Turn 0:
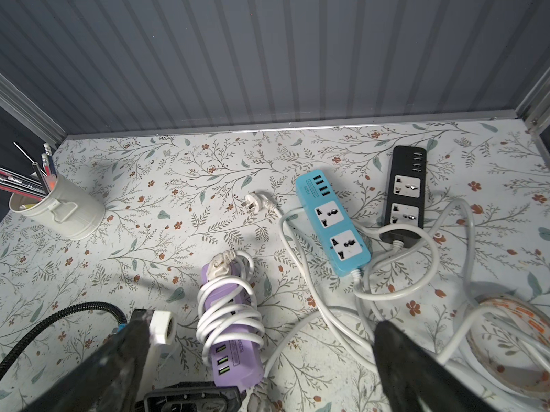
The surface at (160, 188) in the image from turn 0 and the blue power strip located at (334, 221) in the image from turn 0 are 37.6 cm apart.
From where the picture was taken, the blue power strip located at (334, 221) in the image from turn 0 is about 35.2 cm away.
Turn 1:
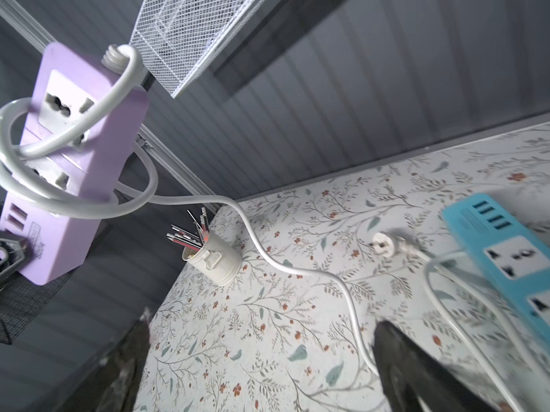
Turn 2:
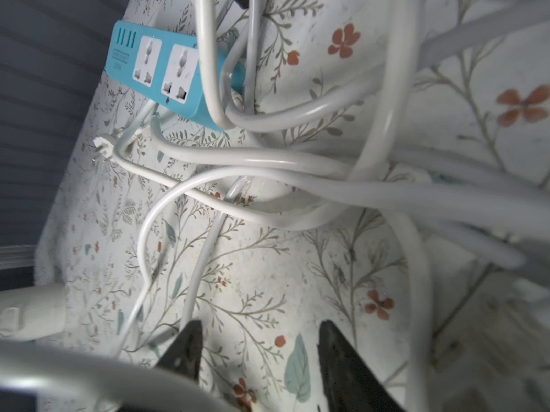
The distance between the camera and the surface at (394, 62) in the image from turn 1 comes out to 37.9 cm.
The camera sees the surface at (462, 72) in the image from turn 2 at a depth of 9.4 cm.
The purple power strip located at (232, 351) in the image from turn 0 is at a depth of 26.3 cm.
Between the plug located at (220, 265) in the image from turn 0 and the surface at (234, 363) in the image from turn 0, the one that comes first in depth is the surface at (234, 363) in the image from turn 0.
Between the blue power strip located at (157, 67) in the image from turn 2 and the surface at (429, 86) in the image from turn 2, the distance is 18.0 cm.
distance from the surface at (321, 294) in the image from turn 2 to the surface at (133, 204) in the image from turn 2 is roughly 24.6 cm
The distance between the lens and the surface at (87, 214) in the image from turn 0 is 44.8 cm.
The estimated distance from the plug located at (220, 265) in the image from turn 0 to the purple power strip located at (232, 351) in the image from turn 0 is 9.8 cm.
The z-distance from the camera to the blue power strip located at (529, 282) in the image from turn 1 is 21.9 cm.
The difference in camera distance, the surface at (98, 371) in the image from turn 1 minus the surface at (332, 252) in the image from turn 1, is -35.7 cm.
